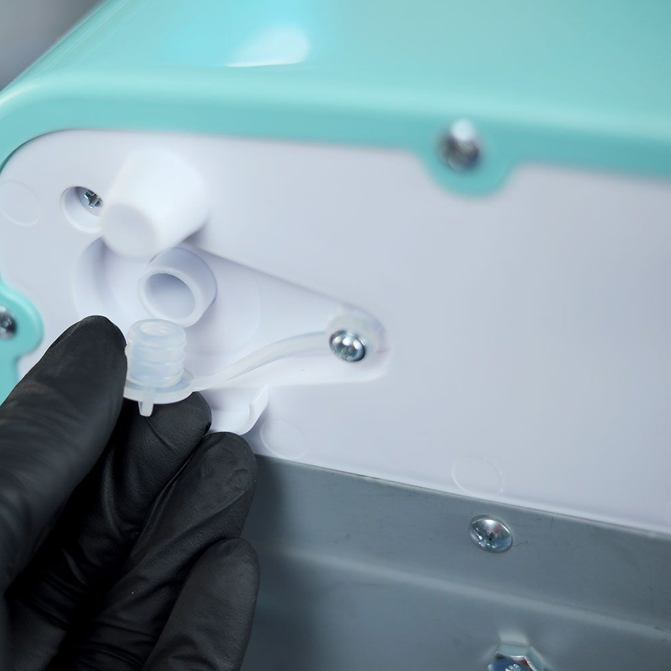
The translucent silicone plug sits 11 inches from the camera.
